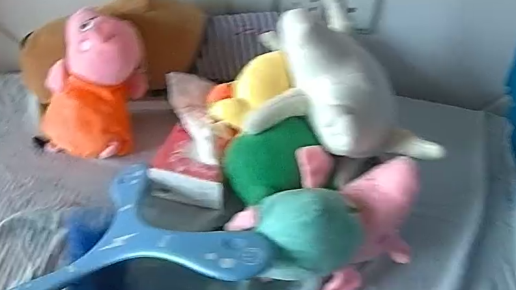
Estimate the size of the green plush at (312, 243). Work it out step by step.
Real size ≈ 7.6 cm
Edge pixels: (298, 189), (321, 274)
Apparent size = √((321 - 298)² + (274 - 189)²) = 88 px
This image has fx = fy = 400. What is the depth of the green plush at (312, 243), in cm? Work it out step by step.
Depth = focal length · real size / apparent size = 400 · 7.6 / 88 = 34.5 cm
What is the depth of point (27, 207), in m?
0.447
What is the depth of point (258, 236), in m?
0.326
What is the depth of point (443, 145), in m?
0.574
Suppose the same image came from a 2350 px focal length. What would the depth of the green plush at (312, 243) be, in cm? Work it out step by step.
Depth = focal length · real size / apparent size = 2350 · 7.6 / 88 = 203.0 cm
